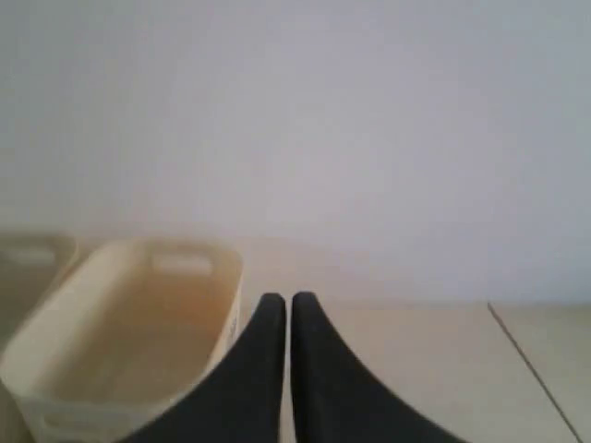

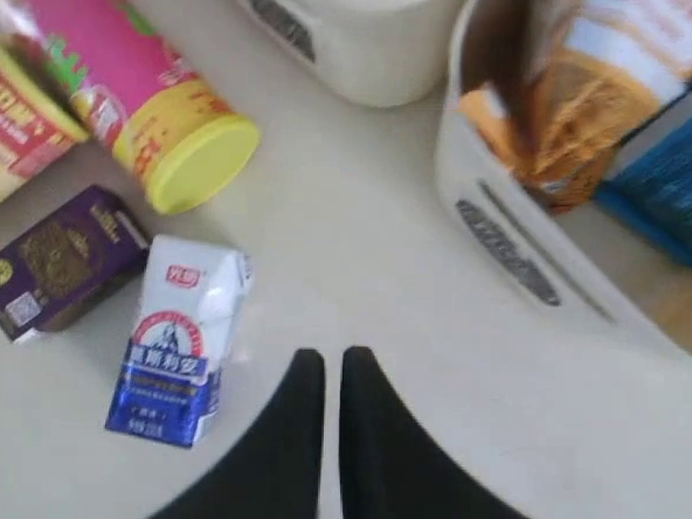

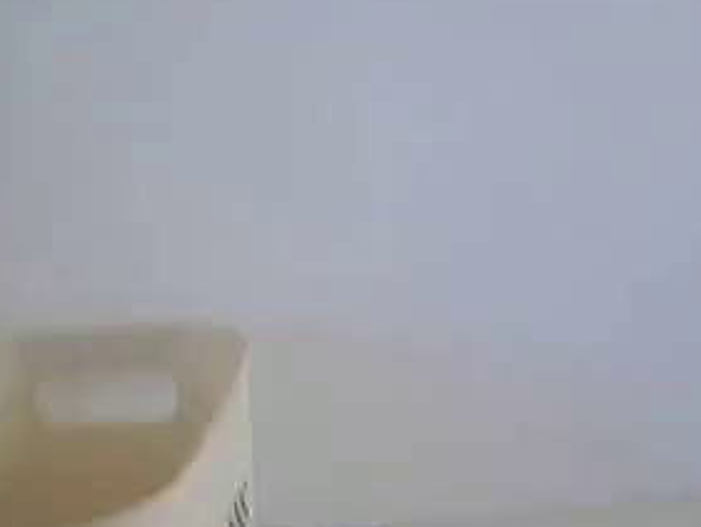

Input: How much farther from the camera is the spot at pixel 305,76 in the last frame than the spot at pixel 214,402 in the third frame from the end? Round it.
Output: 0.58 m.
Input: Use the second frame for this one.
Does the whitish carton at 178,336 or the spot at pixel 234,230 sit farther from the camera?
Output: The spot at pixel 234,230.
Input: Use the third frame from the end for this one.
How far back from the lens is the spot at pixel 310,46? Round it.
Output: 0.48 m.
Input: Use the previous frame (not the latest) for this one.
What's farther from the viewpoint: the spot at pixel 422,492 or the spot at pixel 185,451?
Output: The spot at pixel 185,451.
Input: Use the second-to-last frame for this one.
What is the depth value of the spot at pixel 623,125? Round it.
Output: 0.20 m.
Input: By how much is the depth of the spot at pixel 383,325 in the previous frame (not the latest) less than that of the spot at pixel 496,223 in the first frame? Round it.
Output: 0.28 m.
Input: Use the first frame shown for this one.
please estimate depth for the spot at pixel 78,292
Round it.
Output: 0.48 m.
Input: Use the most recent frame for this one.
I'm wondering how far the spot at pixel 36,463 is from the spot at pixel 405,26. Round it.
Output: 0.30 m.
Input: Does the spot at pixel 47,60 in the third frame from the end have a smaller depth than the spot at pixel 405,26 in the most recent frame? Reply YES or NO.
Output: YES.
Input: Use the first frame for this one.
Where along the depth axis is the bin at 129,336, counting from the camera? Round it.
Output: 0.57 m.
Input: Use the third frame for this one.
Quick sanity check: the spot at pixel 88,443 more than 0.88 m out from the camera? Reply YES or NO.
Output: NO.
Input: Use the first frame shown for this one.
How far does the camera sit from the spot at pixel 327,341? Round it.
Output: 0.09 m.
